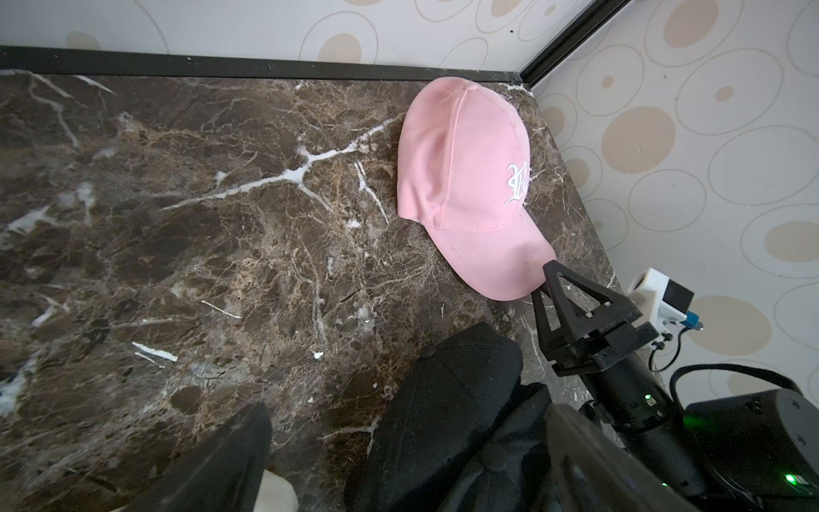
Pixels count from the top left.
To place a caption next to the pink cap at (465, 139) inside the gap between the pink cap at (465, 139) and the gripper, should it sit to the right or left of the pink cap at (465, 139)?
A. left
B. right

A

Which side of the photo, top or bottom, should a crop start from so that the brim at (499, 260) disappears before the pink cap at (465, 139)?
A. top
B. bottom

B

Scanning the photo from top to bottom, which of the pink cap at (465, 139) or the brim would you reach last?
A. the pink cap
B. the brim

B

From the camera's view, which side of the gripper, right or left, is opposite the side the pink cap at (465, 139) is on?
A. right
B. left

B

